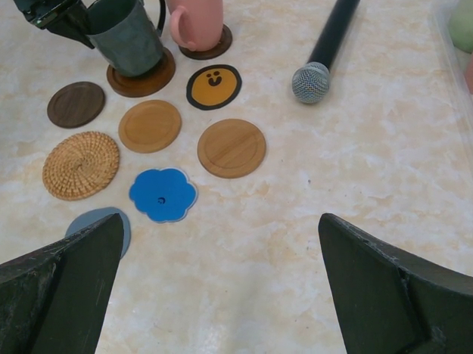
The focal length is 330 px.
I'm wondering whether the black-and-orange coaster located at (214, 85) is less wide than 6cm. Return a boolean.
=> False
I'm wondering whether the brown coaster located at (83, 160) is less wide than 20cm. Return a boolean.
=> True
Give the depth of the black-and-orange coaster located at (214, 85) relative to the camera. Tell me briefly.
=> 49.3cm from the camera.
Depth estimate for the brown coaster located at (83, 160), please. Tell me briefly.
=> Maybe 44.7cm.
